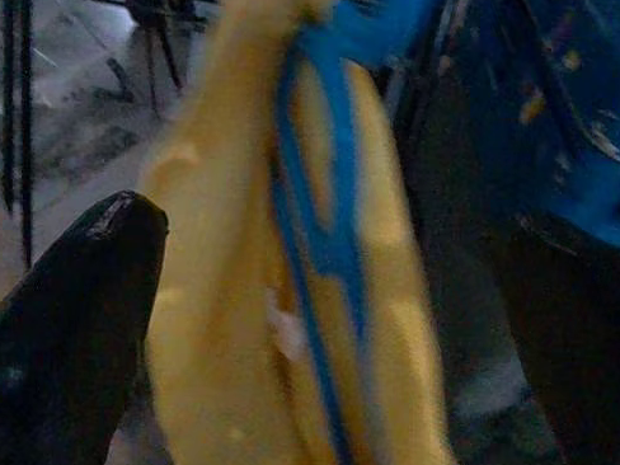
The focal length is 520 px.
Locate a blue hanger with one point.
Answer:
[325,220]

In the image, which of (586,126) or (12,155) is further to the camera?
(12,155)

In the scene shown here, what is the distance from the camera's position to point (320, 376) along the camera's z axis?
202 mm

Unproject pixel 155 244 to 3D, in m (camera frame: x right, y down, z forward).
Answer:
(-0.030, 0.002, 0.097)

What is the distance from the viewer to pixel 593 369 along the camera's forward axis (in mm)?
75

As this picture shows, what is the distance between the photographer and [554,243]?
8.6cm

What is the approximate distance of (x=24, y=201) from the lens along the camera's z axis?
828 mm

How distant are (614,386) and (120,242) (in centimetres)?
7.3

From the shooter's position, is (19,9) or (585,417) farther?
(19,9)

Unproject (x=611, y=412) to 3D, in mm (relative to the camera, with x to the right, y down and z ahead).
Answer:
(40, 24, 71)

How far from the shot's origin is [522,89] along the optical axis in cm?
53.9

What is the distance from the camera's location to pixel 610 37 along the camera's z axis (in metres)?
0.415

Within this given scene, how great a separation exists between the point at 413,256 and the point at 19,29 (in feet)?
2.606

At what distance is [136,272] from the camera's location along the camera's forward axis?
3.36 inches

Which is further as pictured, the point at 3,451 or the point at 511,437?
the point at 511,437

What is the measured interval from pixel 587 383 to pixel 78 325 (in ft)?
0.234

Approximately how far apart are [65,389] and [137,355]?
28 millimetres

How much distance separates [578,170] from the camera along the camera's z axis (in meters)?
0.433
